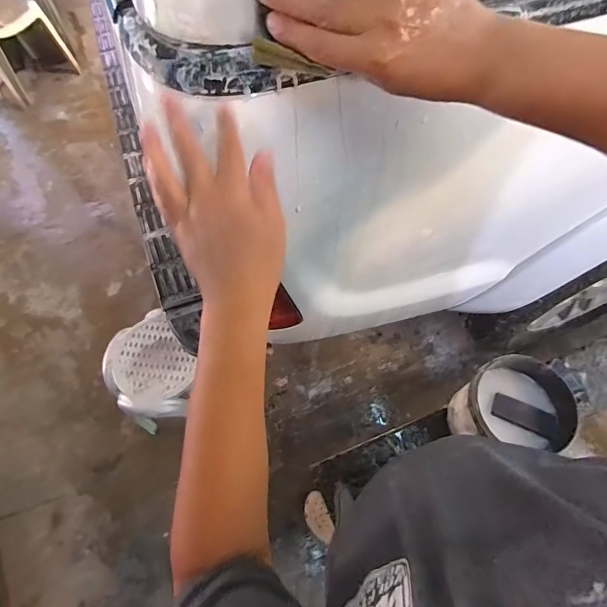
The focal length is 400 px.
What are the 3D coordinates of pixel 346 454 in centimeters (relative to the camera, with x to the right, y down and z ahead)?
(11.6, 40.3, 106.4)

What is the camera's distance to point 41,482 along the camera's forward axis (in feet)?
4.598

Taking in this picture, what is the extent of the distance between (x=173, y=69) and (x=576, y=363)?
1.280 m

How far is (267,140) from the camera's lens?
37.8cm

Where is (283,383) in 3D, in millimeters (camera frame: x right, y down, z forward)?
(-75, 305, 1525)

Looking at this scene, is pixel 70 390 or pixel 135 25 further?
pixel 70 390

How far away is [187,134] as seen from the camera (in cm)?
32.1

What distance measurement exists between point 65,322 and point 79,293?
14.6 cm

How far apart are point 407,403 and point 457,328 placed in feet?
1.238

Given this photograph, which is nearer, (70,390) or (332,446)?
(332,446)

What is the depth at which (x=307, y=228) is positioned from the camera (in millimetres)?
498

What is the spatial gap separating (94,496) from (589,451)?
5.896 ft

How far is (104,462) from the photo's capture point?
1530mm

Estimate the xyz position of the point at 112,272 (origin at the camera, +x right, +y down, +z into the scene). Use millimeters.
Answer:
(-893, -146, 1861)

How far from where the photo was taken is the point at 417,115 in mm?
408

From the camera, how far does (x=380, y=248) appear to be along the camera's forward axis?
60.4cm

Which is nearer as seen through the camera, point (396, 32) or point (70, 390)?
point (396, 32)

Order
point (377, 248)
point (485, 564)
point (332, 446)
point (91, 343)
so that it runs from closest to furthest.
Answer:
1. point (485, 564)
2. point (377, 248)
3. point (332, 446)
4. point (91, 343)

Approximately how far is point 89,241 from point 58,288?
0.917ft

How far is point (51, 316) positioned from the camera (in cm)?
172.3

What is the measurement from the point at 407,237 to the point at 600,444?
1.370 metres

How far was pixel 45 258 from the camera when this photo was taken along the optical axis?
189.5 cm

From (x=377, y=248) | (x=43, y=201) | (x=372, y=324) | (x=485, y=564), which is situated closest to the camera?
(x=485, y=564)
